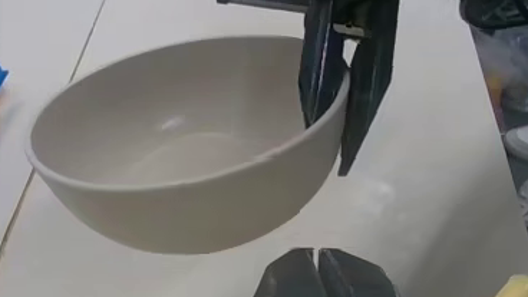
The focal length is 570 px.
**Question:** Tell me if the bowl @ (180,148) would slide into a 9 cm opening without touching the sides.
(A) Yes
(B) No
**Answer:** B

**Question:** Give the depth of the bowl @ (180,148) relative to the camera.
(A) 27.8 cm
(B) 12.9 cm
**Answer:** A

